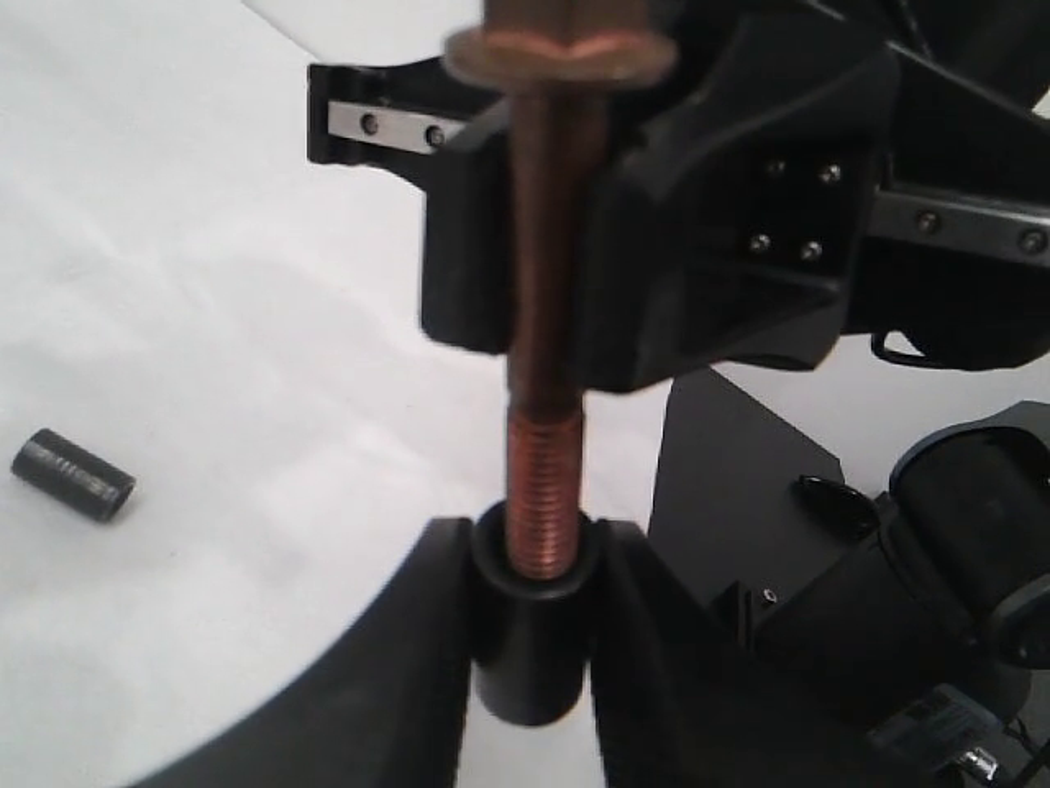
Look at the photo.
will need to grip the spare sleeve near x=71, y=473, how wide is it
16 millimeters.

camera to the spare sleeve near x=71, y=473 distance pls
256 millimeters.

